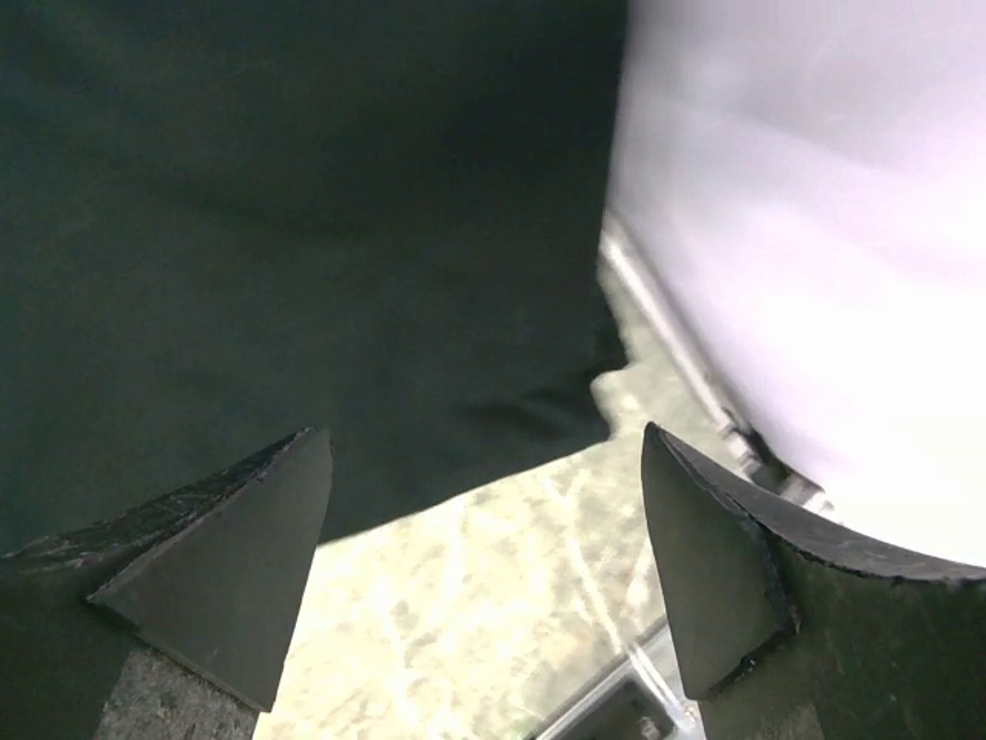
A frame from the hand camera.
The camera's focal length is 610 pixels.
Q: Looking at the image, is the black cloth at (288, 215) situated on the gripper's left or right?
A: left
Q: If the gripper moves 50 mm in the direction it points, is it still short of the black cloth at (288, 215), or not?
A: yes
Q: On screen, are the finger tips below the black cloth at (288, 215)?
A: yes
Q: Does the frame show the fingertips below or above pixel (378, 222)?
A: below
